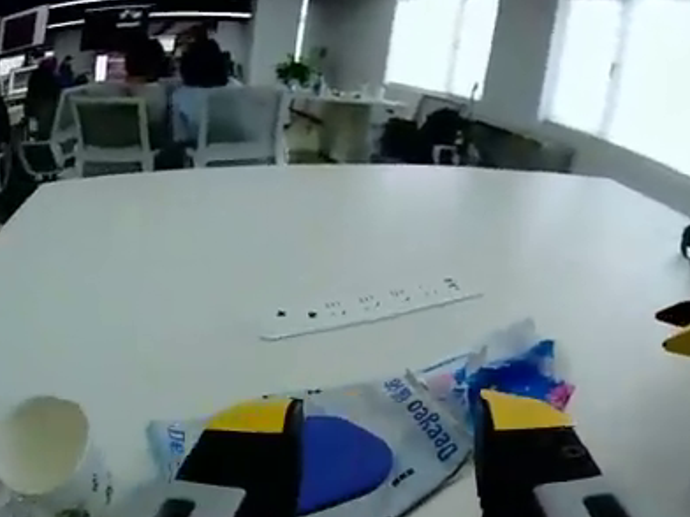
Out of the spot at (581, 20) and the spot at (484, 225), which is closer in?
spot at (484, 225)
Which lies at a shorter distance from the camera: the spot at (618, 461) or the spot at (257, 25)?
spot at (618, 461)
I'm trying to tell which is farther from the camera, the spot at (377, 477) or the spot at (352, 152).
spot at (352, 152)
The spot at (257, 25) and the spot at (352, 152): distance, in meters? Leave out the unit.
2.96
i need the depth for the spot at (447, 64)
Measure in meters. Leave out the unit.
3.31
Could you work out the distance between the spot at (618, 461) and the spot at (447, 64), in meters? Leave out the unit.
3.84
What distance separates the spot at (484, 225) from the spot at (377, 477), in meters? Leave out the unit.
0.57
